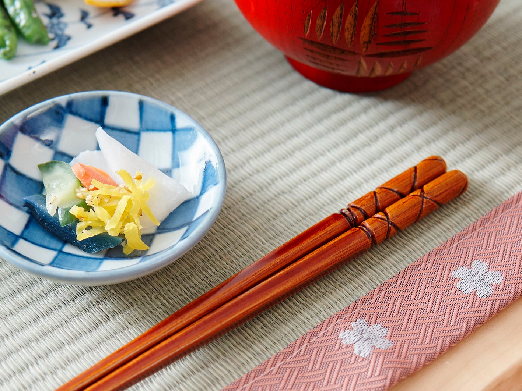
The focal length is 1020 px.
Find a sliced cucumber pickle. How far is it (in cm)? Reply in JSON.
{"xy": [59, 185], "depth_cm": 37.5}
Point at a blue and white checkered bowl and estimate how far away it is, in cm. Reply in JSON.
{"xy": [65, 142], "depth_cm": 39.6}
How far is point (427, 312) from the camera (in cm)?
36.6
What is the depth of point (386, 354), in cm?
35.5
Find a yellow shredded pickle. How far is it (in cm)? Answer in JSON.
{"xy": [115, 210], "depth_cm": 36.1}
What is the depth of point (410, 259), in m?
0.385
